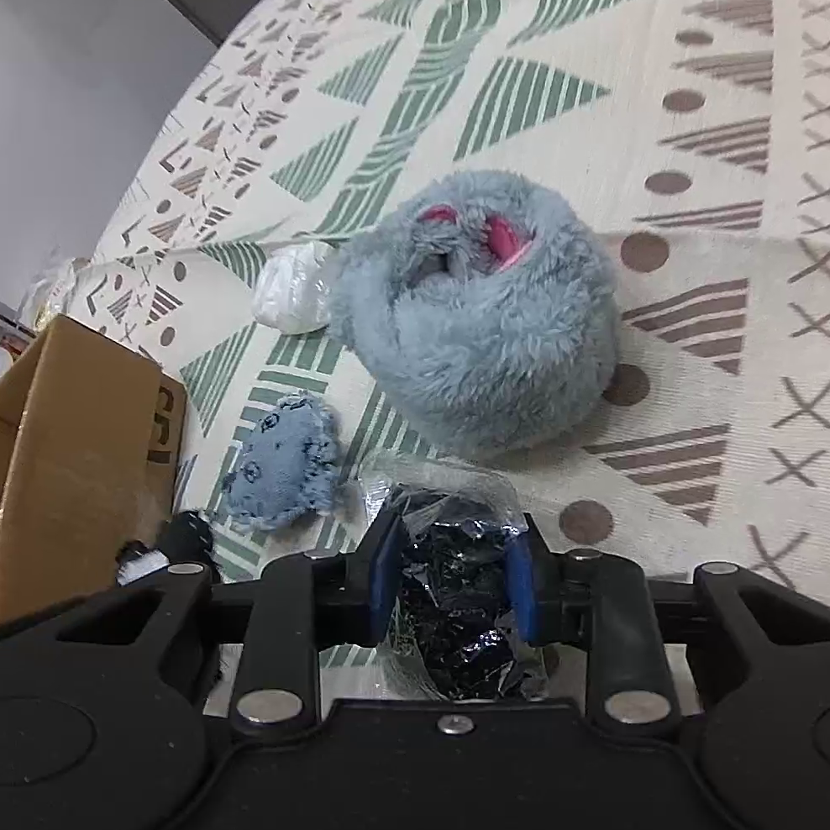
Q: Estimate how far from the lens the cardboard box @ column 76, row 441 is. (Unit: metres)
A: I'd estimate 0.276 m.
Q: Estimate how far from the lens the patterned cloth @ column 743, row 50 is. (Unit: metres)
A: I'd estimate 0.234 m.
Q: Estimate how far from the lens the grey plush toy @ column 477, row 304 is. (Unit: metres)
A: I'd estimate 0.169 m.
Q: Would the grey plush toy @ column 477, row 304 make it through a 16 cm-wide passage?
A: Yes.
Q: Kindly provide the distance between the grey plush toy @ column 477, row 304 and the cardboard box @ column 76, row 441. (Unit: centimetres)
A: The distance is about 23.2 cm.
